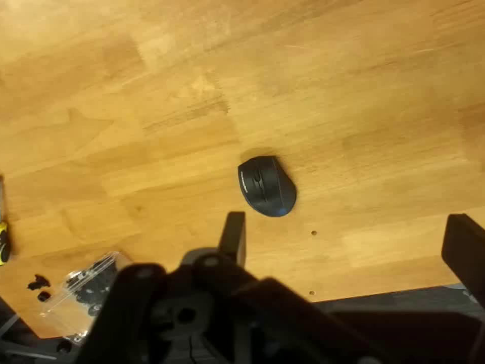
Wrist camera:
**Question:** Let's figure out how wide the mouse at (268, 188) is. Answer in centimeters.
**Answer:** about 6.8 centimeters

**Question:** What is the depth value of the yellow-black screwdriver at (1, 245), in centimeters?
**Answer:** about 65.8 centimeters

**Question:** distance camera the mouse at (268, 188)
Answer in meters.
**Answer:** about 0.515 meters

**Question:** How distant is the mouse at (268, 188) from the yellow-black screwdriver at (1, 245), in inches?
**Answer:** about 20.0 inches

